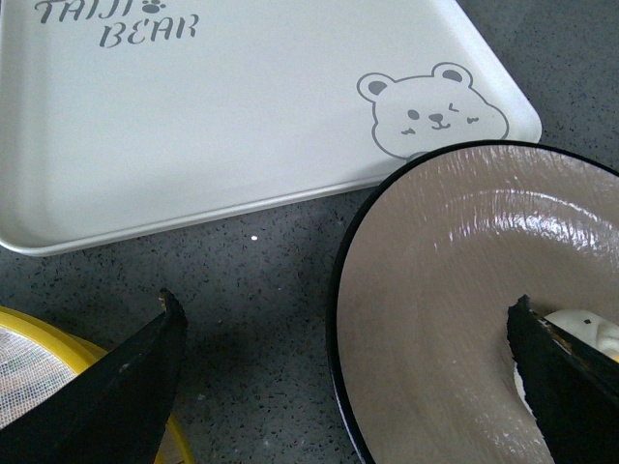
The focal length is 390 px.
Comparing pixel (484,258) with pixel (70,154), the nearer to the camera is pixel (484,258).
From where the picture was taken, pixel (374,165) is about 26.3 cm away.
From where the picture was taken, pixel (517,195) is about 22.0 cm away.
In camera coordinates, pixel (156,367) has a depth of 8.2 cm.
